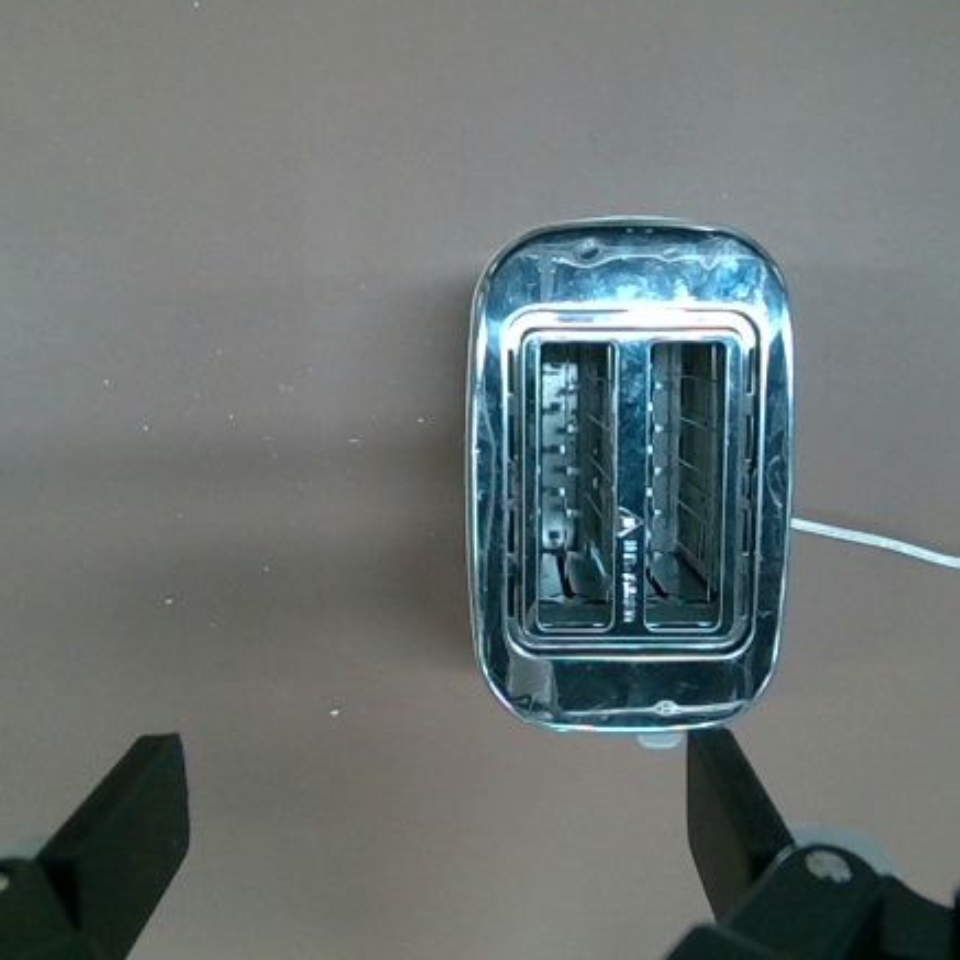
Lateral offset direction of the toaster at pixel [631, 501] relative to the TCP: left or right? right
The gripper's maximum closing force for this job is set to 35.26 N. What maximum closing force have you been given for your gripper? 35.26 N
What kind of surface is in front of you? It is a plain, flat grey-brown surface with a few small crumbs scattered on it.
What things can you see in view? I can see a shiny toaster, a pale power cord, some small crumbs and my dark gripper fingers.
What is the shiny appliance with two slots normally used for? It is normally used for browning slices of bread.
